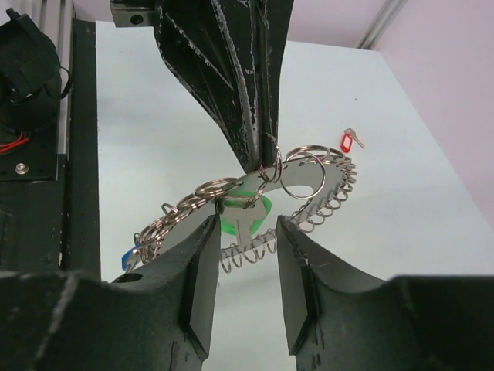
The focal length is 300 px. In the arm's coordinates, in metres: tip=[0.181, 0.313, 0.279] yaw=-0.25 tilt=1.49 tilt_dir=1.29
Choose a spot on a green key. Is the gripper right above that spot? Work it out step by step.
Green key: at (258, 206)
Going straight down, the gripper lands at: (243, 229)
Error right in the image ~ 0.003 m
Error up in the image ~ 0.007 m
Image right, in the arm's axes = (cos(yaw), sin(yaw)) = (cos(-0.25), sin(-0.25)) = (0.969, -0.247)
Image up, in the arm's axes = (-sin(yaw), cos(yaw)) = (0.247, 0.969)
Move = error right * image right + error up * image up = 0.003 * (0.969, -0.247) + 0.007 * (0.247, 0.969) = (0.005, 0.006) m
Target = tip + move = (0.181, 0.313) + (0.005, 0.006) = (0.186, 0.319) m
Length of the move = sqrt(0.005**2 + 0.006**2) = 0.008 m
Lined up (within 0.02 m)? 0.008 < 0.02, so yes
